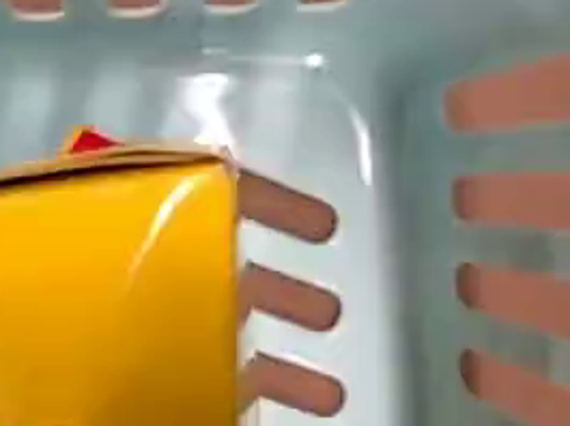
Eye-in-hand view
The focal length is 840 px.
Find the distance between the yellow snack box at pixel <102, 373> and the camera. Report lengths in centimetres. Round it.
It's about 9 cm away.

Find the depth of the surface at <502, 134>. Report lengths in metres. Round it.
That's 0.17 m.

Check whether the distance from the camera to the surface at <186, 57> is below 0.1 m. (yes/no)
no

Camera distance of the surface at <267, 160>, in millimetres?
Depth: 202 mm.

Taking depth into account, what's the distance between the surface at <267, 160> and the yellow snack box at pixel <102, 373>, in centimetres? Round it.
My estimate is 12 cm.

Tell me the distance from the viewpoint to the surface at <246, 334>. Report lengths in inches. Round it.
Somewhere near 8 in.

